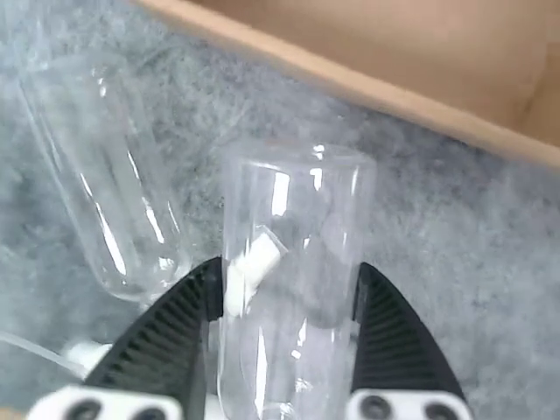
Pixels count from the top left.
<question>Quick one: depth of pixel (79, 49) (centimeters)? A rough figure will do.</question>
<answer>18 cm.</answer>
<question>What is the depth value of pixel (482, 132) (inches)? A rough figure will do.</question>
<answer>5 in.</answer>
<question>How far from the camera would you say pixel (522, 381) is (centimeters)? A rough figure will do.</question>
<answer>19 cm.</answer>
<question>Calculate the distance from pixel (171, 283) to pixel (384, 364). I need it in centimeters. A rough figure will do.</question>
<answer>13 cm.</answer>
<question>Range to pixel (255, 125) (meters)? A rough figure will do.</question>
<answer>0.18 m.</answer>
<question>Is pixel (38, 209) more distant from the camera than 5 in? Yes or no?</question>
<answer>Yes.</answer>
